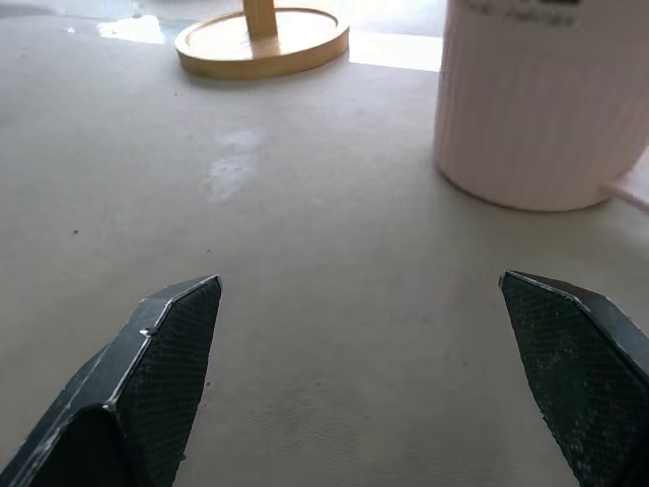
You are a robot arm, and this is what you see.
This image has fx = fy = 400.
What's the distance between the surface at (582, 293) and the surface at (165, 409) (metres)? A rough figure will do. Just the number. 0.08
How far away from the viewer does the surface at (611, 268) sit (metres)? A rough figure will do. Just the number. 0.13
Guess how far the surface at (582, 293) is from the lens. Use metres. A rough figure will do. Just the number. 0.08
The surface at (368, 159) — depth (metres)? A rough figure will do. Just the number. 0.19
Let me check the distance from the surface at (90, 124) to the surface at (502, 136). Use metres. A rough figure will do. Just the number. 0.23
